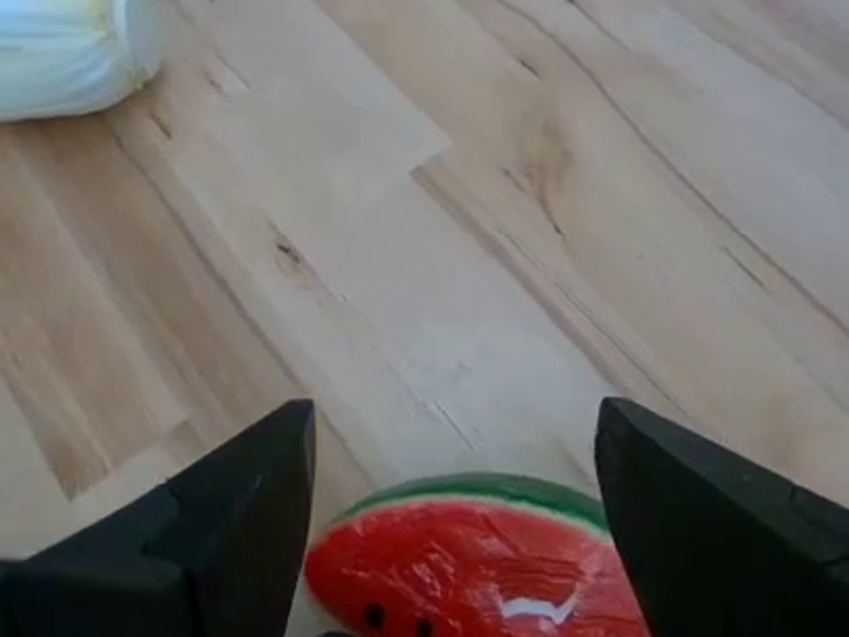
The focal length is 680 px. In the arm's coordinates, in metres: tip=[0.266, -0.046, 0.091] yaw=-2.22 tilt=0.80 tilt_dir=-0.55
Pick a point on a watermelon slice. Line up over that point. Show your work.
Watermelon slice: pixel (493, 581)
Going straight down, the gripper lands at: (471, 497)
Offset right in the picture ≈ 0.005 m
Offset up in the picture ≈ -0.019 m
Picture right, in the arm's axes = (cos(yaw), sin(yaw)) = (cos(-2.22), sin(-2.22)) = (-0.605, -0.797)
Picture up, in the arm's axes = (-sin(yaw), cos(yaw)) = (0.797, -0.605)
Move = offset right · picture right + offset up · picture up = 0.005 · (-0.605, -0.797) + (-0.019) · (0.797, -0.605) = (-0.018, 0.008) m
Target = tip + move = (0.266, -0.046) + (-0.018, 0.008) = (0.248, -0.038) m
Length of the move = √((-0.018)² + 0.008²) = 0.01970 m
Lined up to begin with (within 0.02 m)? 0.01970 < 0.02, so yes
